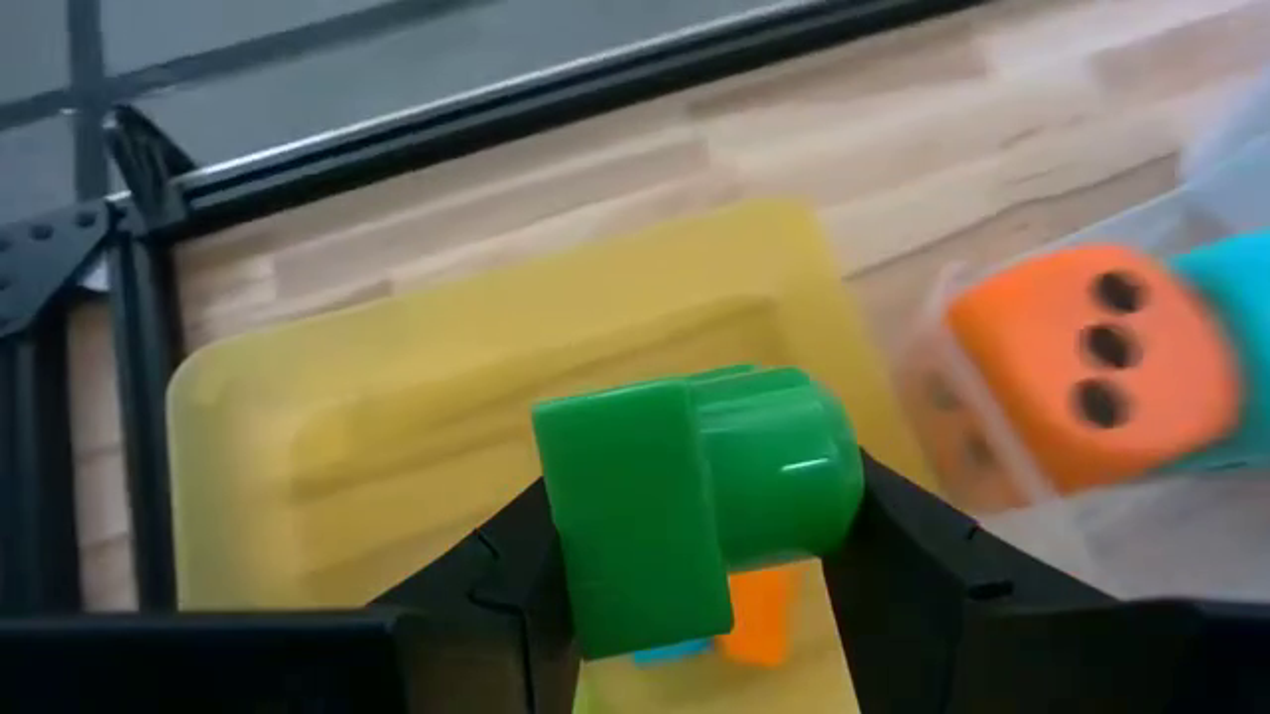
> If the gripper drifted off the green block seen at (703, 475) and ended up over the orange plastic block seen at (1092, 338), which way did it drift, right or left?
right
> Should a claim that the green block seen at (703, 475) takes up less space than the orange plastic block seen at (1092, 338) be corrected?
no
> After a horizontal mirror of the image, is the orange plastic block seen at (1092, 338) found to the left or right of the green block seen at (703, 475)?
left
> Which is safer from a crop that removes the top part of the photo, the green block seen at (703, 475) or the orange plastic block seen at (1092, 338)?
the green block
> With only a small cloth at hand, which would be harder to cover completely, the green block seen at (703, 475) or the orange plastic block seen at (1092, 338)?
the orange plastic block
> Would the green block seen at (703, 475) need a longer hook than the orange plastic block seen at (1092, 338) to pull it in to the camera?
no
